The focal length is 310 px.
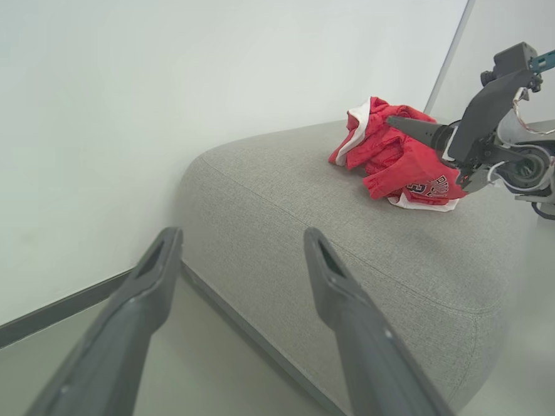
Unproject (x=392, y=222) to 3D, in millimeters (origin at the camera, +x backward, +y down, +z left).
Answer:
(-447, 20, -160)

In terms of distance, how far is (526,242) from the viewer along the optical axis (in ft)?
1.773

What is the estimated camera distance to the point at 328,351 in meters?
0.430

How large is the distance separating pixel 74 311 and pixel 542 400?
1.015 meters

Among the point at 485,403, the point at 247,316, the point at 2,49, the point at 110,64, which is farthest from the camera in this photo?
the point at 485,403

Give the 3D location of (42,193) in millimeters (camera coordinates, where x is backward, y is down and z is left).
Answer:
(-431, -25, 364)

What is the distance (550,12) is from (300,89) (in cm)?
93.0

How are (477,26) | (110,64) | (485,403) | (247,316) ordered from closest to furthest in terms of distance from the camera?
(110,64), (247,316), (485,403), (477,26)

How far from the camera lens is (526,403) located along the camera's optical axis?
25.89 inches

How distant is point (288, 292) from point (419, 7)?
112.2cm

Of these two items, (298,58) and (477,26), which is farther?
(477,26)

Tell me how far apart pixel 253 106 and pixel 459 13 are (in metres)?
1.207

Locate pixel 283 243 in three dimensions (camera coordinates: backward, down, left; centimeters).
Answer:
(-44.7, 5.1, -0.9)

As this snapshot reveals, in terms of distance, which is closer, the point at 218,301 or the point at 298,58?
the point at 218,301

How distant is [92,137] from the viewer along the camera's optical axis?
18.01 inches

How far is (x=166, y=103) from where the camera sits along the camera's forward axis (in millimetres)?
535

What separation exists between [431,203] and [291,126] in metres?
0.472

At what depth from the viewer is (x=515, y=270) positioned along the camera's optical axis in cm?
45.3

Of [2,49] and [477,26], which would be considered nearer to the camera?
[2,49]

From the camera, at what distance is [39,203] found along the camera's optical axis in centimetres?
43.4

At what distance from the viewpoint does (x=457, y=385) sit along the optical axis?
1.208 ft

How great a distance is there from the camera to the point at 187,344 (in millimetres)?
569

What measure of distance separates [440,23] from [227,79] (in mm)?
1121
